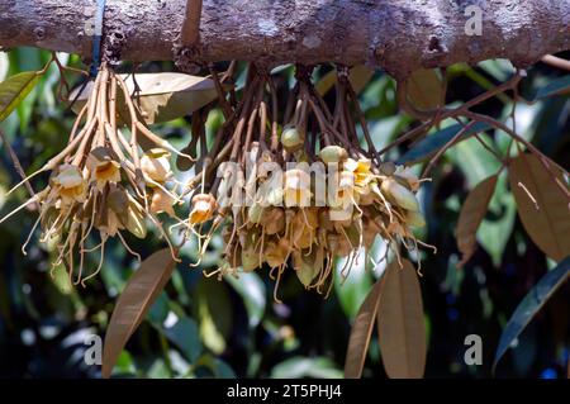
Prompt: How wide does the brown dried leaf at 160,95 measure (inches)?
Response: Just about 1.9 in.

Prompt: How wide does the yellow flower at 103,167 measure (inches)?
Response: Just about 1.2 in.

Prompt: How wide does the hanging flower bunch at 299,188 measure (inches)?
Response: Just about 8.3 in.

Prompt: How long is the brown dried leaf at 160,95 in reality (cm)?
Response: Estimated 15.3 cm.

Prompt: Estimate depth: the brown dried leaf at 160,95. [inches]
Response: Its depth is about 61.4 in.

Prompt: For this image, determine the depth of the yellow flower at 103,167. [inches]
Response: The camera is 50.9 in from the yellow flower at 103,167.

